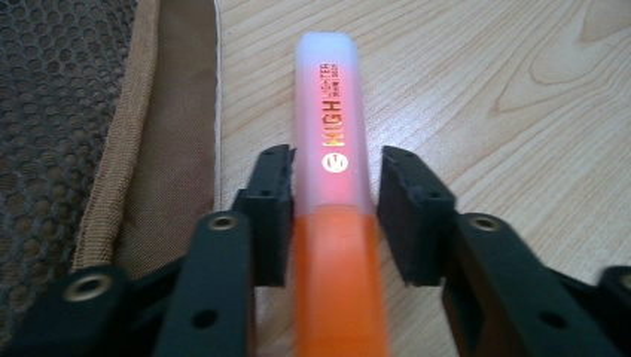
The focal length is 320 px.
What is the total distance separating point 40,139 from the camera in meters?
0.077

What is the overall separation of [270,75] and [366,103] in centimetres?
4.3

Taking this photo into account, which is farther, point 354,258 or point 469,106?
point 469,106

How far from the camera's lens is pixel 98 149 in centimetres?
8.2

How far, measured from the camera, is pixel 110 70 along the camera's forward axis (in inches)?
3.60

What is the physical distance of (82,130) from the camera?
0.266ft

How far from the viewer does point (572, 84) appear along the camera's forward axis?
0.143m

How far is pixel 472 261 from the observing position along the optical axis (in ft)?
0.206

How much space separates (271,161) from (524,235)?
0.089m

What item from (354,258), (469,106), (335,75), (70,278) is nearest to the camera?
(70,278)

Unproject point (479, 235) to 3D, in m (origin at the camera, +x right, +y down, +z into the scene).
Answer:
(0.034, 0.012, 0.067)

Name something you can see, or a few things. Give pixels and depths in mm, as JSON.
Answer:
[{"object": "brown pencil case", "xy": [110, 134], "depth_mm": 85}, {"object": "orange highlighter", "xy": [332, 171], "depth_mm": 94}]

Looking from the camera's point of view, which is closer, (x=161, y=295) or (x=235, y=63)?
(x=161, y=295)

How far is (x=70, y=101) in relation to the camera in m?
0.084

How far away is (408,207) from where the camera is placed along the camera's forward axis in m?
0.079

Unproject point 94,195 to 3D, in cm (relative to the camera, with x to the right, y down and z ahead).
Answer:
(-5.4, 0.4, 7.9)

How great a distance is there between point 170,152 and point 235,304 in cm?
7.0
